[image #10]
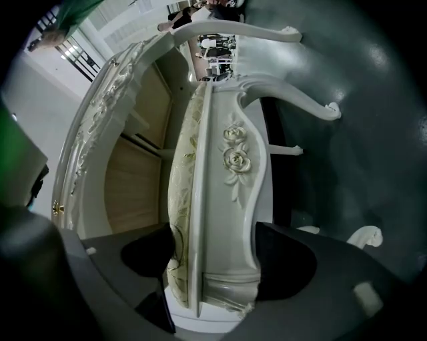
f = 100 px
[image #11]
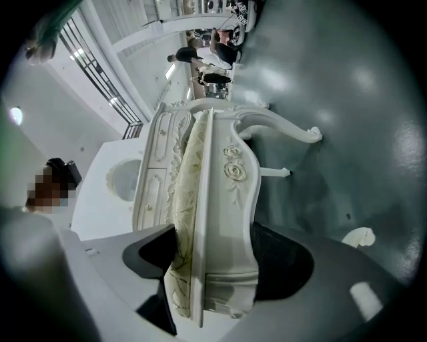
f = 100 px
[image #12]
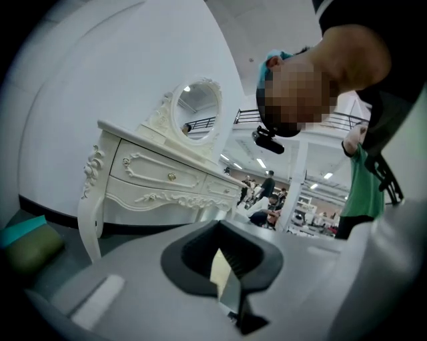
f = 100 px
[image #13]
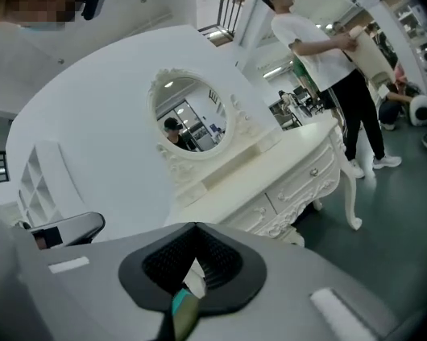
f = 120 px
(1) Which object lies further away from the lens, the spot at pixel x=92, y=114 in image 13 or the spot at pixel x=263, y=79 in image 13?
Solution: the spot at pixel x=263, y=79 in image 13
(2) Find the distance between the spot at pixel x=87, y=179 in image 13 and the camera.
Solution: 25.8 inches
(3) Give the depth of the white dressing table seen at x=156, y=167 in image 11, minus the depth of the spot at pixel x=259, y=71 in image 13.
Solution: -113.7 inches
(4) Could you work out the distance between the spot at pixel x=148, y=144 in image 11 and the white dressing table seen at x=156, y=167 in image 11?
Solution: 5.8 inches
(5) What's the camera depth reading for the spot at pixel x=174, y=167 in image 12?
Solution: 14.4 inches
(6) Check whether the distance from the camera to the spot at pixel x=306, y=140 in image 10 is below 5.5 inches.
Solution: no
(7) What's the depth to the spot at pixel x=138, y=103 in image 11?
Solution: 80.5 inches
